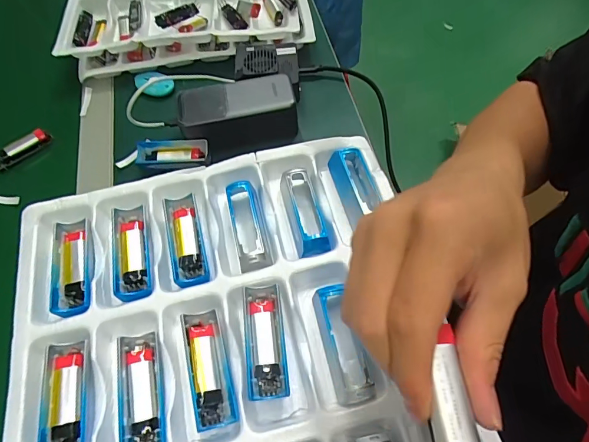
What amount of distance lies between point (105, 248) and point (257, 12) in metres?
0.367

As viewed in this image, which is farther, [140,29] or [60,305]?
[140,29]

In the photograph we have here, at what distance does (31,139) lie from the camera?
1.541 ft

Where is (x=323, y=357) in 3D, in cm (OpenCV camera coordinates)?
(2.1, 10.2, 29.7)

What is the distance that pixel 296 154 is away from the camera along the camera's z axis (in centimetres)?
36.4

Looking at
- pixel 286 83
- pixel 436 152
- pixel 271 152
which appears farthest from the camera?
pixel 436 152

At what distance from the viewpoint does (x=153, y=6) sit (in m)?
0.538

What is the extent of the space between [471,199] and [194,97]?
34.1 centimetres

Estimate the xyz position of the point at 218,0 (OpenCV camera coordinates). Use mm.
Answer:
(-101, -291, 525)

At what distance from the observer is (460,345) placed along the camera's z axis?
16.9 centimetres

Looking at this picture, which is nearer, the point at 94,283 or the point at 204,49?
the point at 94,283

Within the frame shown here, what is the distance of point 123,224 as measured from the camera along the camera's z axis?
0.341 metres

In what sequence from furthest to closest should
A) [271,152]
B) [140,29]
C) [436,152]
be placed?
[436,152]
[140,29]
[271,152]

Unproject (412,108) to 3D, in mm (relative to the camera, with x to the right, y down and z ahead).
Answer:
(361, -345, 1221)

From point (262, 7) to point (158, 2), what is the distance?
144 millimetres

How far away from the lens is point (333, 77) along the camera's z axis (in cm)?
50.9

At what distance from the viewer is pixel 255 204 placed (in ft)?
1.150

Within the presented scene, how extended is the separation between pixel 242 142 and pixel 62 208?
0.639 ft

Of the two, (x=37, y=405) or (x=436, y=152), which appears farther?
(x=436, y=152)

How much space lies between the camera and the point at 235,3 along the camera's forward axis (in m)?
0.526

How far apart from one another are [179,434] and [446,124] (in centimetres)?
128.3

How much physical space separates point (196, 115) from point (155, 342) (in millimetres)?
237

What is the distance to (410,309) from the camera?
152mm
